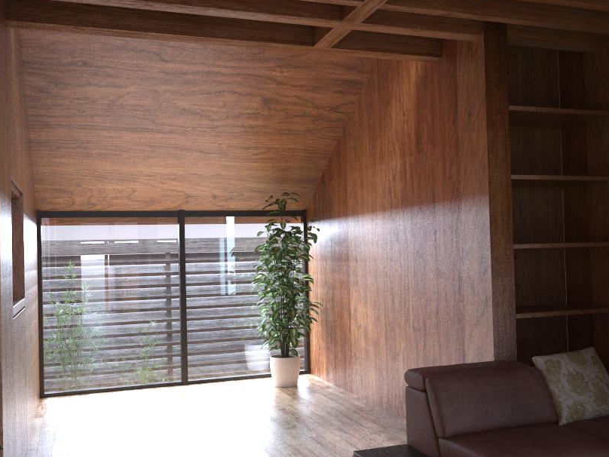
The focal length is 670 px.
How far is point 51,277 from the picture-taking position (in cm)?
566

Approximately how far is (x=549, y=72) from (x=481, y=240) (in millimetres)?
1356

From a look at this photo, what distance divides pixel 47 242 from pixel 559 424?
430 cm

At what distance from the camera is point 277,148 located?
5.53 metres

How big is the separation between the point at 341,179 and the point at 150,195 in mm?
1640

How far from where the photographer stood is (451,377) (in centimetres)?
309

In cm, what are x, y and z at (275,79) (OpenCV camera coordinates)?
(-21, -108, 487)

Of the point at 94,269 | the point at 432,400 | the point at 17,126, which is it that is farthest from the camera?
the point at 94,269

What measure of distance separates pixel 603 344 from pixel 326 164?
2.79 meters

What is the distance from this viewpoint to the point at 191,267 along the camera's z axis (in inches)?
238

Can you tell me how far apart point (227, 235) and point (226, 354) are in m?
1.08

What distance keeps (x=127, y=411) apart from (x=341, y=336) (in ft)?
5.87

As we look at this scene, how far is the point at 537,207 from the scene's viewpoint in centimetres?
417

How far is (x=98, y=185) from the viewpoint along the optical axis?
18.1 feet

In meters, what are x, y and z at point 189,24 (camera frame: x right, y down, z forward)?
(-0.60, -1.07, 3.53)

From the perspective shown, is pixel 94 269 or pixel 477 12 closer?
pixel 477 12

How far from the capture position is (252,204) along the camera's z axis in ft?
20.2

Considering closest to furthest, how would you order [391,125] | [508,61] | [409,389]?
1. [409,389]
2. [508,61]
3. [391,125]

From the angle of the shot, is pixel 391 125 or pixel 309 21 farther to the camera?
pixel 391 125

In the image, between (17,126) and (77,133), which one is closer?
(17,126)

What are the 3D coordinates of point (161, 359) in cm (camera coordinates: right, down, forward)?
(-126, 116, 592)

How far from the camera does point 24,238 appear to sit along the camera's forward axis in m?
4.17

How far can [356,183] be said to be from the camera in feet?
17.2
